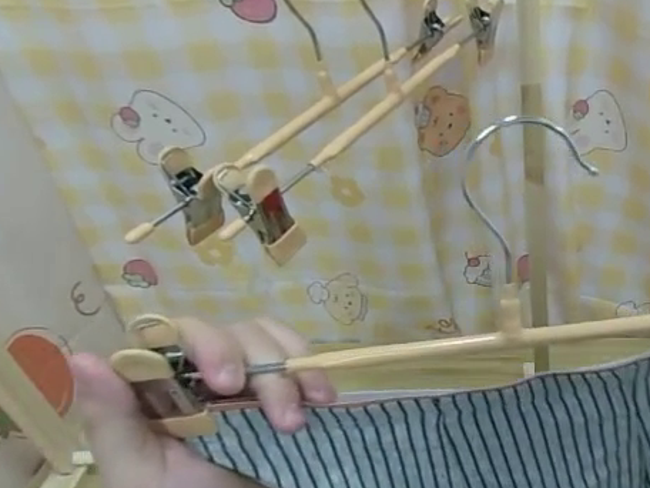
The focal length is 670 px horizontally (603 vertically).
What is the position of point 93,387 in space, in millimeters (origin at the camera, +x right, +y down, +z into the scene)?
(-70, 52, 243)

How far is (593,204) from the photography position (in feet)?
1.96

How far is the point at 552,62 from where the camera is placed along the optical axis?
1.733ft

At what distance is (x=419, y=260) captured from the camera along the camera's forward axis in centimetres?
66.0

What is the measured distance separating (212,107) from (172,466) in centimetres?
42.8

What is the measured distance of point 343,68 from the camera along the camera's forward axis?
0.56 m

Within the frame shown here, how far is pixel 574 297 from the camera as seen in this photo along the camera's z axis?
638mm

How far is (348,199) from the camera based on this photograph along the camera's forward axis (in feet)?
2.12

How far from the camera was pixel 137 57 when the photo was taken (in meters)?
0.61

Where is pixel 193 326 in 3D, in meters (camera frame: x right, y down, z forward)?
(-0.044, 0.033, 0.258)

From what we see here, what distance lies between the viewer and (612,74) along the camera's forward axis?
1.739 feet

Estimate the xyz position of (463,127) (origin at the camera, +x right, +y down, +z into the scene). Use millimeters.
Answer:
(120, -117, 598)

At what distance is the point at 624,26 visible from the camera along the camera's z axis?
49.3 centimetres
